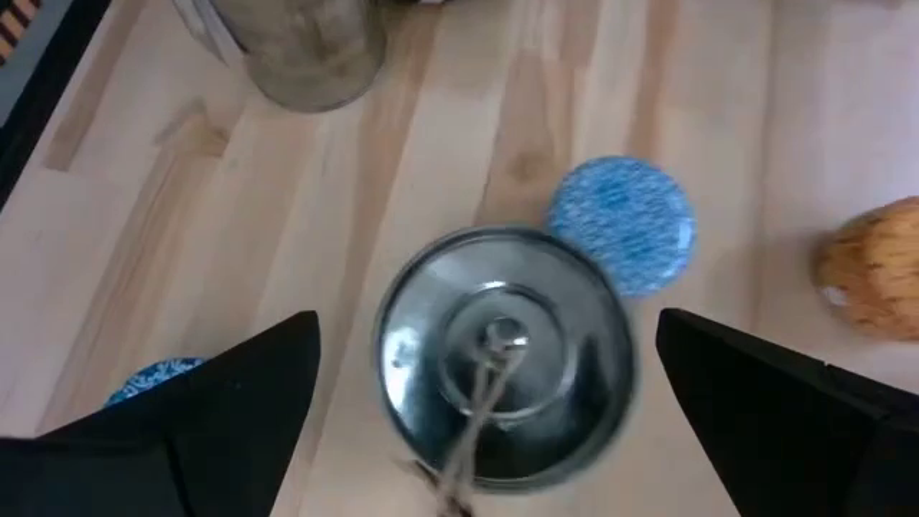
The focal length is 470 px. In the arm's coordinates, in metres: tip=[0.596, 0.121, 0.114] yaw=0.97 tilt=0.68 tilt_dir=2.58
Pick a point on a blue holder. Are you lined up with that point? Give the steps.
Blue holder: at (619, 216)
Spot straight below the gripper: (497, 349)
Gap right in the picture ≈ 0.053 m
Gap up in the picture ≈ 0.059 m
Picture right, in the arm's axes = (cos(yaw), sin(yaw)) = (cos(0.97), sin(0.97)) = (0.565, 0.825)
Picture up, in the arm's axes = (-sin(yaw), cos(yaw)) = (-0.825, 0.565)
Move = gap right × picture right + gap up × picture up = 0.053 × (0.565, 0.825) + 0.059 × (-0.825, 0.565) = (-0.019, 0.077) m
Goal = tip + move = (0.596, 0.121) + (-0.019, 0.077) = (0.577, 0.198) m
Length of the move = √((-0.019)² + 0.077²) = 0.079 m
Lined up (within 0.02 m)? 0.079 ≥ 0.02, so no
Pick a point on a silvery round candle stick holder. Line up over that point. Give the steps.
Silvery round candle stick holder: at (506, 376)
Spot straight below the gripper: (497, 349)
Gap right in the picture ≈ 0.001 m
Gap up in the picture ≈ -0.007 m
Picture right, in the arm's axes = (cos(yaw), sin(yaw)) = (cos(0.97), sin(0.97)) = (0.565, 0.825)
Picture up, in the arm's axes = (-sin(yaw), cos(yaw)) = (-0.825, 0.565)
Move = gap right × picture right + gap up × picture up = 0.001 × (0.565, 0.825) + (-0.007) × (-0.825, 0.565) = (0.006, -0.003) m
Goal = tip + move = (0.596, 0.121) + (0.006, -0.003) = (0.602, 0.118) m
Length of the move = √(0.006² + (-0.003)²) = 0.007 m
Lined up before moving (within 0.02 m)? 0.007 < 0.02, so yes
